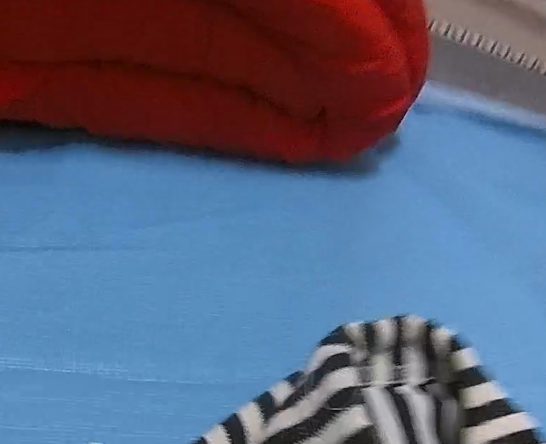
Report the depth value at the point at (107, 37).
26.8 centimetres.
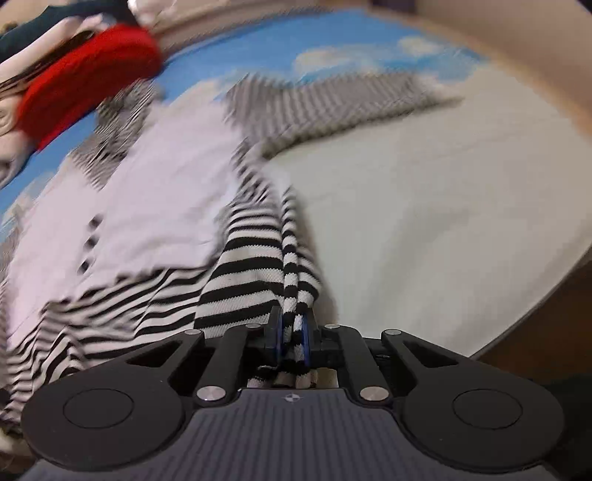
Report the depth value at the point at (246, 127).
38.2 centimetres.
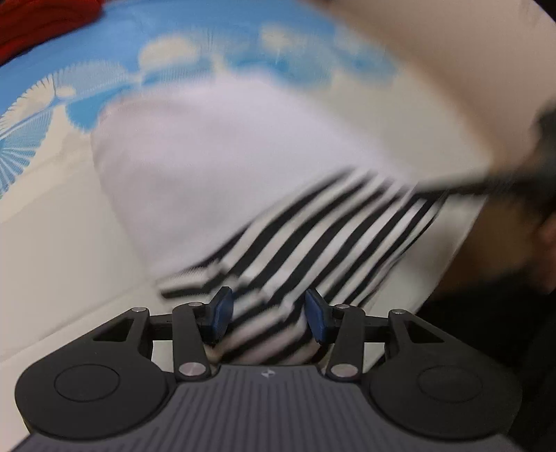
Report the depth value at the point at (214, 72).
38.9 centimetres.
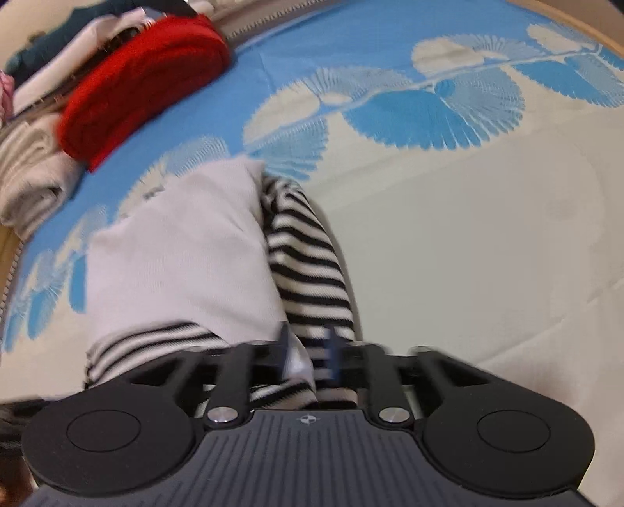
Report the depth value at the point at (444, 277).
21.0 centimetres.
